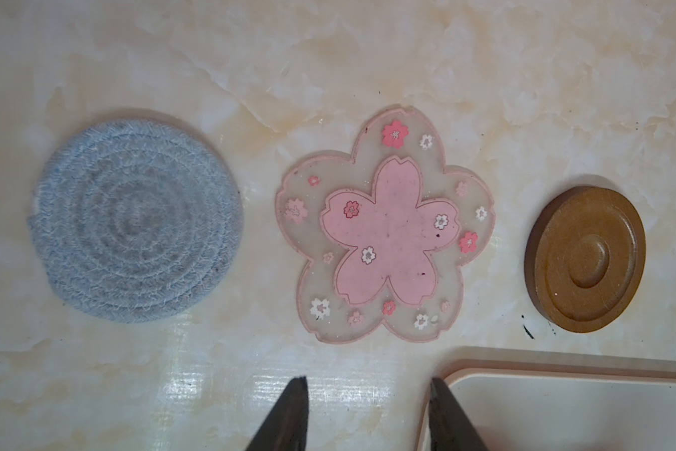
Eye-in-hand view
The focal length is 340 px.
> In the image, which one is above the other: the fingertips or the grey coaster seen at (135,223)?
the grey coaster seen at (135,223)
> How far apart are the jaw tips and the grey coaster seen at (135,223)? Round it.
17 cm
